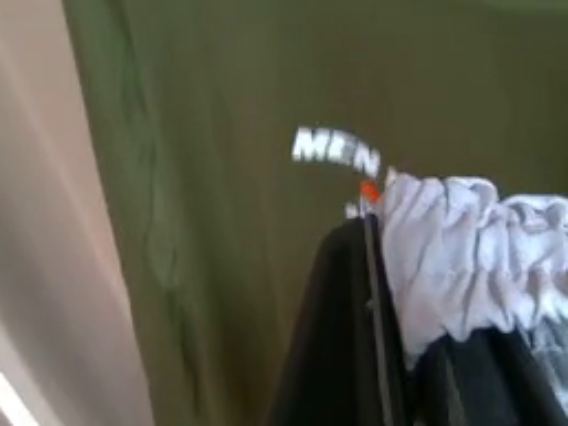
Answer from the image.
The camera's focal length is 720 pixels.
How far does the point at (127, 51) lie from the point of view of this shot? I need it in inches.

17.8 in

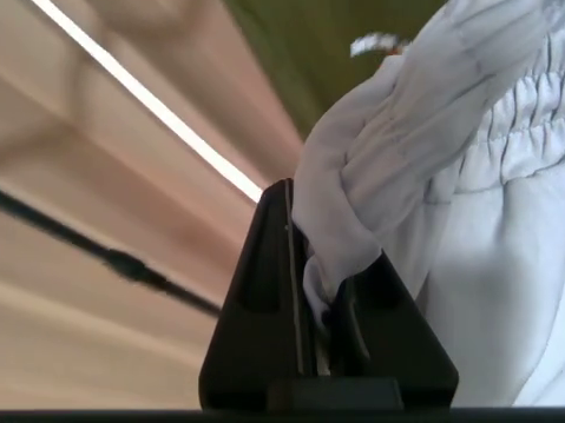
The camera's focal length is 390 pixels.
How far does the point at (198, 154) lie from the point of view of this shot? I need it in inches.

24.8 in

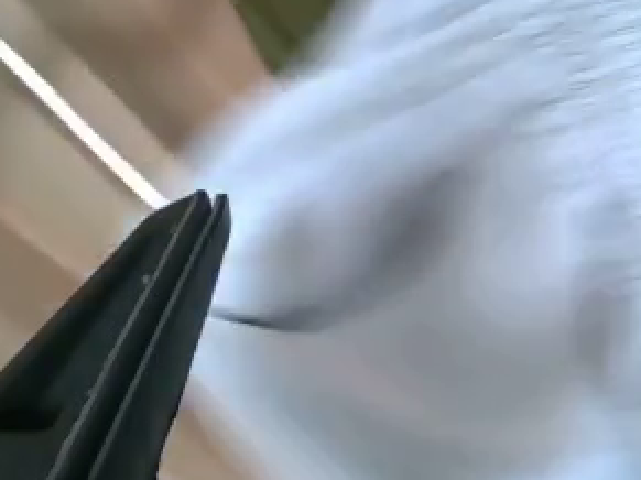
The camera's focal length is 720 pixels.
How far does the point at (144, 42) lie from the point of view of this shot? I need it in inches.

22.0 in

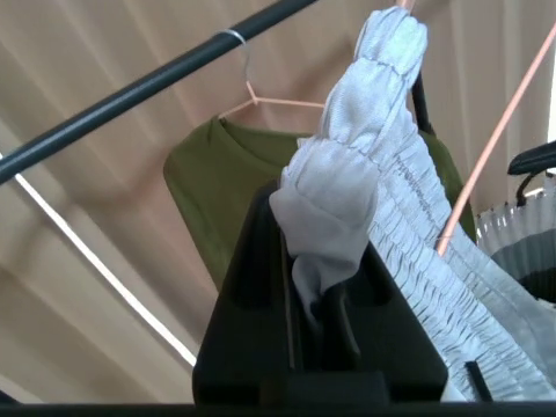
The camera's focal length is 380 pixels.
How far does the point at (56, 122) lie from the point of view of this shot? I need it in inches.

18.2 in

